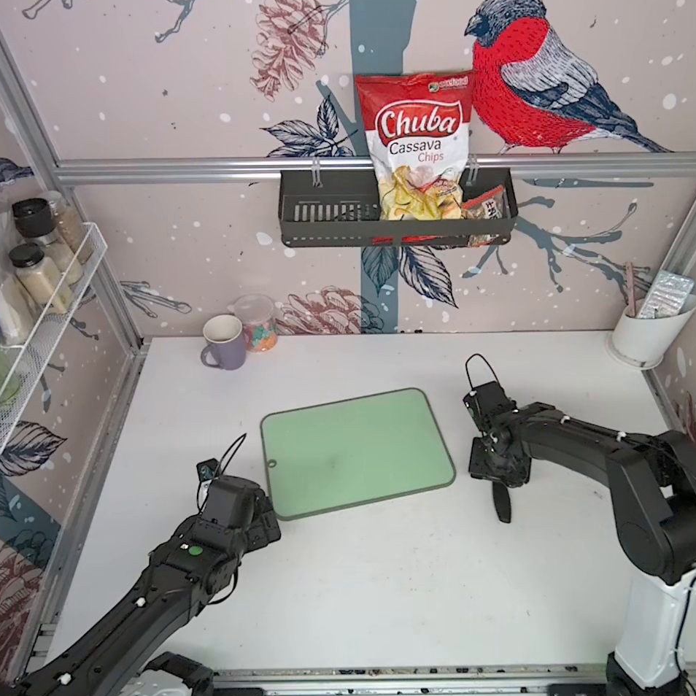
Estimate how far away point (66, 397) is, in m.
1.021
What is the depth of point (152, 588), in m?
0.555
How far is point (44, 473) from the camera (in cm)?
95.0
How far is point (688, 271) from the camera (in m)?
1.101
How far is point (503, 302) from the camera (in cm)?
123.4
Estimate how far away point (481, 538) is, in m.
0.932
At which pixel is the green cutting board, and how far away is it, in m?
(353, 452), 1.019 m
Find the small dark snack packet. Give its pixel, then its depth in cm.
(492, 205), 87.0 cm
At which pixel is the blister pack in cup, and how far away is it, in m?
(668, 291), 1.074 m
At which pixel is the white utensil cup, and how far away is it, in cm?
(642, 342), 111.0 cm
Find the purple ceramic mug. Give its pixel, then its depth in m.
(224, 333), 1.136 m
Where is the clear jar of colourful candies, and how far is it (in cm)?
(256, 316), 115.1 cm
